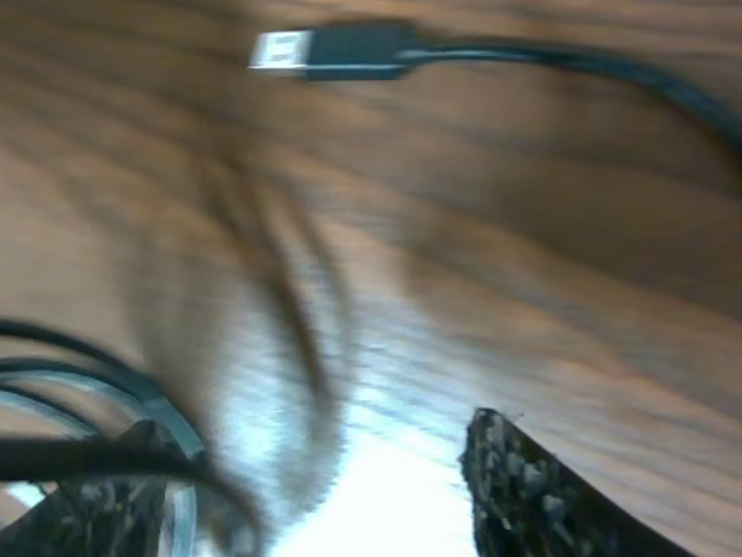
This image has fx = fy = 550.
What does the USB plug measure across?

Approx. 0.6 inches.

Guess how far the USB plug is from the lens.

Approx. 6.0 inches.

